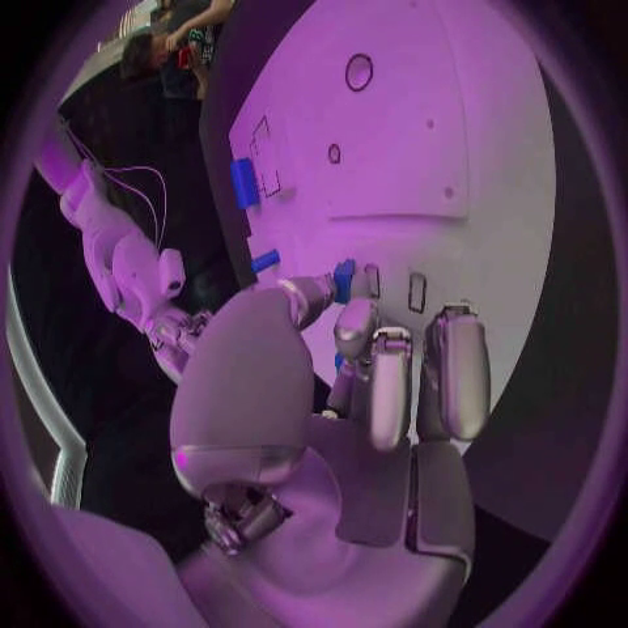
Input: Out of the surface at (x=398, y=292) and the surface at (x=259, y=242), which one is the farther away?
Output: surface at (x=259, y=242)
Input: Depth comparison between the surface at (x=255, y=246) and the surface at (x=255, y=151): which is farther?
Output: surface at (x=255, y=246)
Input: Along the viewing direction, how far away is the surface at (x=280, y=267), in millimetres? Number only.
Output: 242
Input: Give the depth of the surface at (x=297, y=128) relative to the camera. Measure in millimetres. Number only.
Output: 127
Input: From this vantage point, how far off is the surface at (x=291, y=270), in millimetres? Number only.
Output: 223
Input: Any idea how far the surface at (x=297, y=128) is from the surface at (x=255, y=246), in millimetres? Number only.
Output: 180
